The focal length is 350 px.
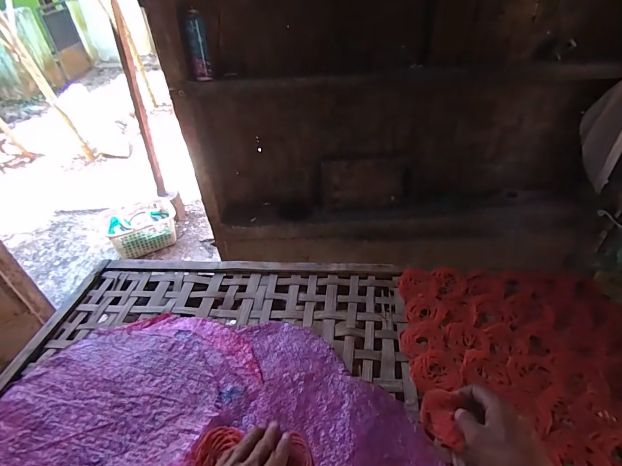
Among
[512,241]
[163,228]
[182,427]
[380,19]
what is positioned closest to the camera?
[182,427]

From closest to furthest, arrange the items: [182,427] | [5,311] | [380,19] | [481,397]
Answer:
[481,397], [182,427], [380,19], [5,311]

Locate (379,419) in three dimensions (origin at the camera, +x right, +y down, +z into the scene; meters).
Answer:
(0.092, 0.249, 0.472)

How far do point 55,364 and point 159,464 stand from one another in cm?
26.1

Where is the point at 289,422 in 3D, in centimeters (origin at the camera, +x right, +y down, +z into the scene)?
(-2.8, 25.5, 47.7)

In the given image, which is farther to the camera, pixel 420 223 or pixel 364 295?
pixel 420 223

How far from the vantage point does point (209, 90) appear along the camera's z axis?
838mm

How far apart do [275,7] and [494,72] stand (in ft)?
1.761

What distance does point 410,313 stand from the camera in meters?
0.604

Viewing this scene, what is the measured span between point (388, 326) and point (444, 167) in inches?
22.66

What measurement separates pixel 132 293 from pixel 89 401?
0.730 feet

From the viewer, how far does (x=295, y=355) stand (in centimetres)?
56.0

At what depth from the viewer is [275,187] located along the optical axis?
3.413 feet

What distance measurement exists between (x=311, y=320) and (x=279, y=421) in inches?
6.96

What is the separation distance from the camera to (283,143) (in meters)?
0.983

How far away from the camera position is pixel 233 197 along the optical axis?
1037mm

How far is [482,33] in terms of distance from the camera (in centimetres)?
78.0

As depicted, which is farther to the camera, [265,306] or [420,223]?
[420,223]

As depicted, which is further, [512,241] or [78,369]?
[512,241]

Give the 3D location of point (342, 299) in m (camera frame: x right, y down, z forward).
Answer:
(0.058, 0.121, 0.644)

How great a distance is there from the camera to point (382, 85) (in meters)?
0.876

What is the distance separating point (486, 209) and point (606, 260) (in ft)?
1.027

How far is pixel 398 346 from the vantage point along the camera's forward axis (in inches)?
22.15
